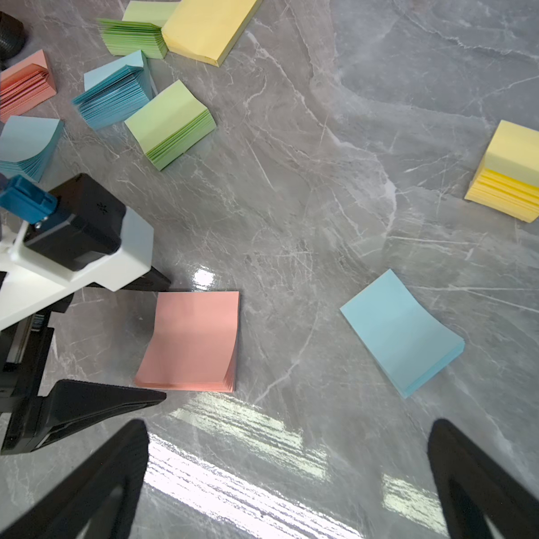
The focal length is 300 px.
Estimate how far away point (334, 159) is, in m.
0.292
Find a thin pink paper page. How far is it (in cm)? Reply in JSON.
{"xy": [191, 349], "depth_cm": 25.8}
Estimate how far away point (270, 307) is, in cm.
26.3
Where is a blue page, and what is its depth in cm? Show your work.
Position in the image: (413, 345)
Endpoints: (372, 353), (425, 311)
Apparent size = sqrt((425 - 372)^2 + (353 - 311)^2) = 68 px
Physical size ≈ 5.1 cm
Depth = focal length * physical size / apparent size = 300 * 5.1 / 68 = 22.5 cm
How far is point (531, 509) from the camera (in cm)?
6.1
